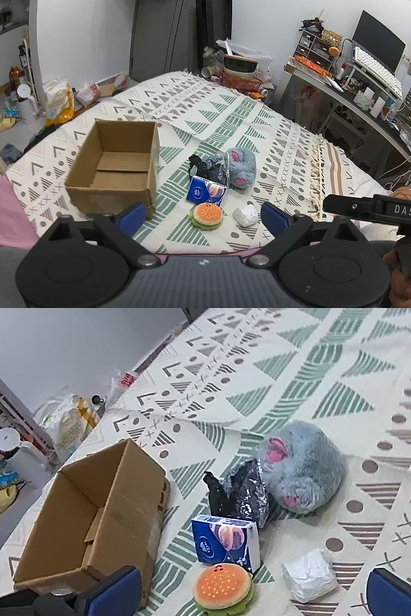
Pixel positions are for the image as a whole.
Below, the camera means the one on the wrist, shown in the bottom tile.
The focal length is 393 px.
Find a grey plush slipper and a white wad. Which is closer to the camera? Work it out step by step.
Grey plush slipper: pixel (302, 471), depth ≈ 37.6 cm
White wad: pixel (308, 575), depth ≈ 33.9 cm
Comparison: 33.9 < 37.6
Answer: white wad
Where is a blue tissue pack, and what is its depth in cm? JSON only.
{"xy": [225, 539], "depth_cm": 39.0}
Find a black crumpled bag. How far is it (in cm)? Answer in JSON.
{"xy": [241, 487], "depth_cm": 41.8}
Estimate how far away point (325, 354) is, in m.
0.584
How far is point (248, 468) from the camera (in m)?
0.427
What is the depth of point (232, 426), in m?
0.547
